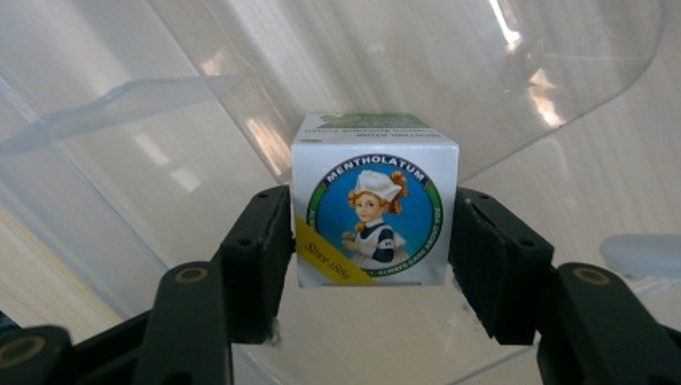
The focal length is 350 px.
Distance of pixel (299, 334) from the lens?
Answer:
Around 20.2 cm.
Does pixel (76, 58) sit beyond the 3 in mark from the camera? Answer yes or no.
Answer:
yes
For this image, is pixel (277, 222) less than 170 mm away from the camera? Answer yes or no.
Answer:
yes
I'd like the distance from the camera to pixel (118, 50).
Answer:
The camera is 14.8 cm from pixel (118, 50).
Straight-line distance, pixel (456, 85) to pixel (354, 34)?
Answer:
Looks like 4.9 cm.
